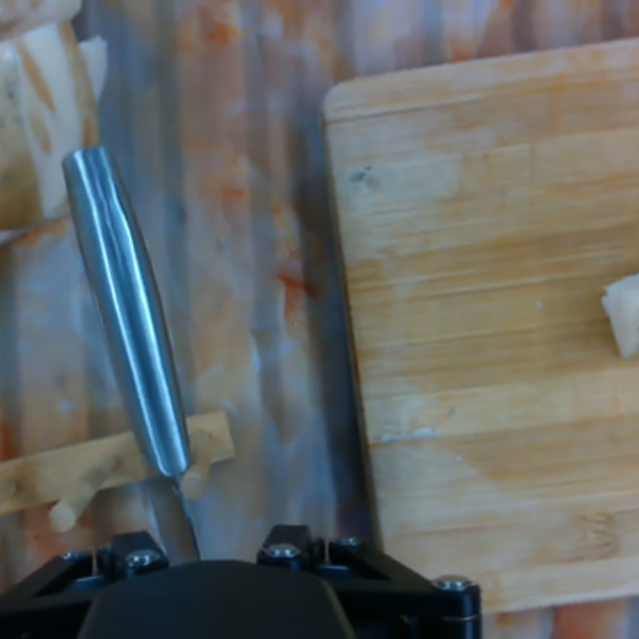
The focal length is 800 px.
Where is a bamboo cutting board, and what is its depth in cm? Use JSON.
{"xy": [542, 169], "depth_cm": 34.4}
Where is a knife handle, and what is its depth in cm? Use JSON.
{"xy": [112, 245], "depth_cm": 27.1}
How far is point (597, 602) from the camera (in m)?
0.362
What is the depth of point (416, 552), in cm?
34.6
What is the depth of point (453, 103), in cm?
34.5
